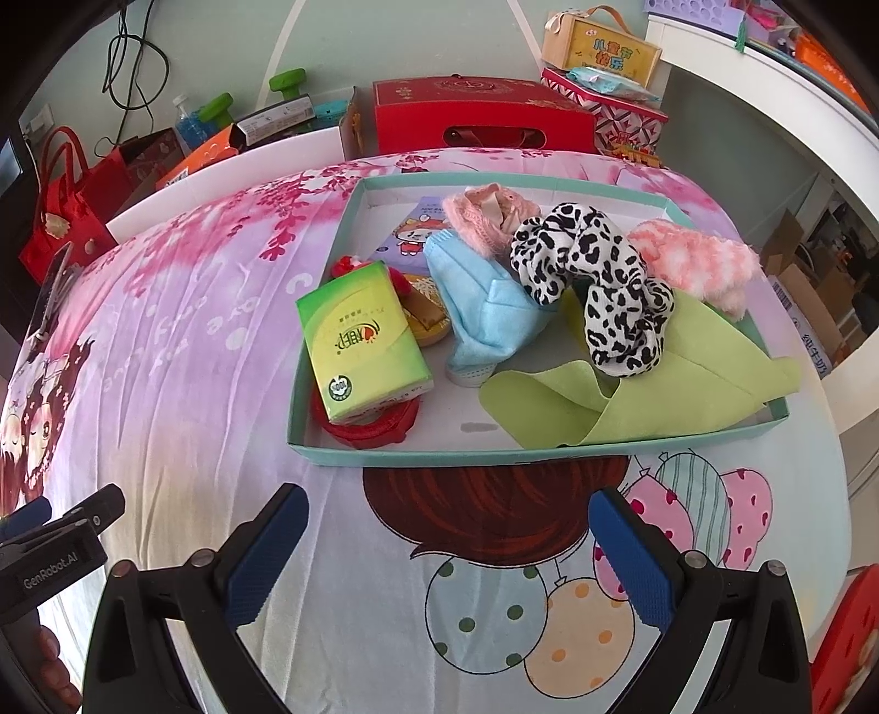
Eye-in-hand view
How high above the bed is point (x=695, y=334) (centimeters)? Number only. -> 5.5
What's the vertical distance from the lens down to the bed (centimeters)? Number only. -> 16.1
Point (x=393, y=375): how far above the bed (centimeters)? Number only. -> 4.1
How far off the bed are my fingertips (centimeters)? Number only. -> 2.9
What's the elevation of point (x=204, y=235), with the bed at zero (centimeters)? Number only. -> 0.0
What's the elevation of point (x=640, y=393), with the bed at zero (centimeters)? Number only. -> 4.6
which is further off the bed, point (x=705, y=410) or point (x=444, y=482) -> point (x=705, y=410)
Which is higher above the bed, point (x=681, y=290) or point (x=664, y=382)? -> point (x=681, y=290)
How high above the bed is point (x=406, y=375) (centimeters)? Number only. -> 4.0
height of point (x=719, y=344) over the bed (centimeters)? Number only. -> 5.6
